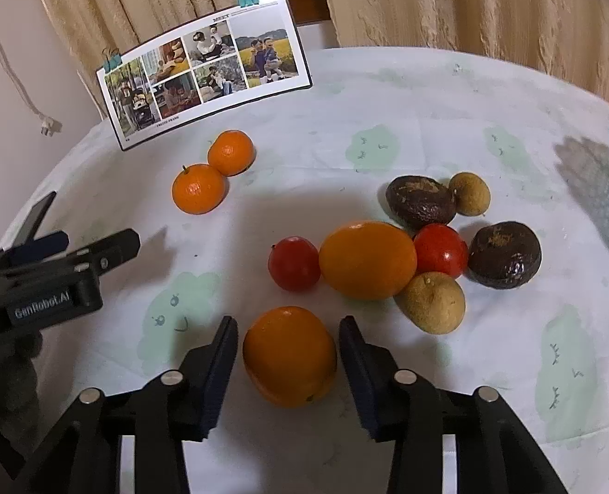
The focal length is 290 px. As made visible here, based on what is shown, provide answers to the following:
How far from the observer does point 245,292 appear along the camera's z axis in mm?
151

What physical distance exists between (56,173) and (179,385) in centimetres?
64.3

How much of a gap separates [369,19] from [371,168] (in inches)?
21.54

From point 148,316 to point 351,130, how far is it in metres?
0.219

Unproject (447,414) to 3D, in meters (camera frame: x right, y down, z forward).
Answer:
(0.042, 0.047, 0.063)

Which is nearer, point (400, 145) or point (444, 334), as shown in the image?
point (444, 334)

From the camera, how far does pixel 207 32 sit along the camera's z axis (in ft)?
0.918

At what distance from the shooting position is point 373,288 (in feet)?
0.383

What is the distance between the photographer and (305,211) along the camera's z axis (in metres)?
0.183

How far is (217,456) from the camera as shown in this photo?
0.316 feet

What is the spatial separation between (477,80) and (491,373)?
0.373 metres

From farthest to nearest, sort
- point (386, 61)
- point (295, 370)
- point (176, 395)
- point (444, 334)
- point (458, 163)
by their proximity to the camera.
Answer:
point (386, 61), point (458, 163), point (444, 334), point (295, 370), point (176, 395)

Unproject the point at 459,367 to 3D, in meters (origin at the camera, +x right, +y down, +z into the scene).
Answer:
(0.069, 0.052, 0.104)

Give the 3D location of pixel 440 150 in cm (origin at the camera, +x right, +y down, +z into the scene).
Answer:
(10.9, -7.6, 20.0)

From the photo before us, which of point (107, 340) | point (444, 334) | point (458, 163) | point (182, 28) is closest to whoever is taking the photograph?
point (444, 334)

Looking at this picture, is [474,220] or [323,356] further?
[474,220]

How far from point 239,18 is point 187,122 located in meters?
0.163

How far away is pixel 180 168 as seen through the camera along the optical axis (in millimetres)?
260

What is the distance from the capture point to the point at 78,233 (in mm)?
237

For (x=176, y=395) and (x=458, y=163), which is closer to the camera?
(x=176, y=395)

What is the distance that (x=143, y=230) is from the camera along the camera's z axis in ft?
0.685

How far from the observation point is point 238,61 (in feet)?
1.011

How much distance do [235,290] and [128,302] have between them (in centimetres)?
8.1
